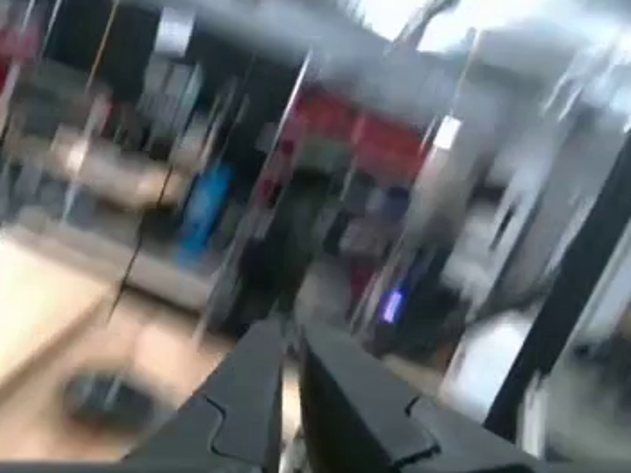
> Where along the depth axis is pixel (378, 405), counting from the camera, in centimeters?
About 7.2 centimeters.
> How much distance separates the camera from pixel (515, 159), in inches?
About 130.7 inches.
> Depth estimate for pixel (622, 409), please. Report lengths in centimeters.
About 89.5 centimeters.
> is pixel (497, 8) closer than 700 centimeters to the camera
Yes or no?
Yes.
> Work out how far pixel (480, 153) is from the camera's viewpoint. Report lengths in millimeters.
About 3334 millimeters.
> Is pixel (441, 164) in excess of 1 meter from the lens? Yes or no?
Yes.
